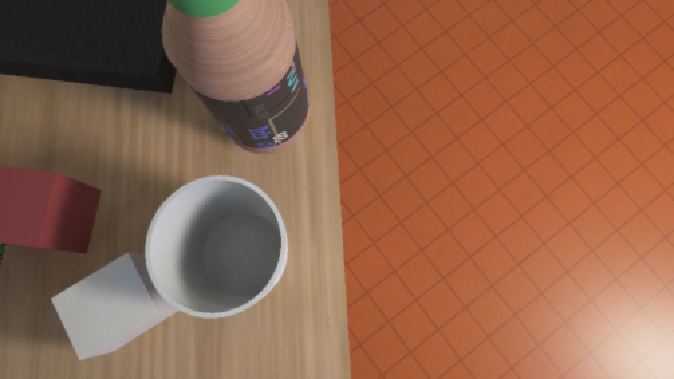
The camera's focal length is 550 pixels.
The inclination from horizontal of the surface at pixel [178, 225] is 85 deg.
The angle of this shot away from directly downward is 10 deg.
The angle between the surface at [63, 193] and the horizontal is 90 deg.
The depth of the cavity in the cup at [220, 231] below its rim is 6.7 cm.
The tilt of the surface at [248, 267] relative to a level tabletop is 0 deg.
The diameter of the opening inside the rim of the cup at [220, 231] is 5.8 cm.
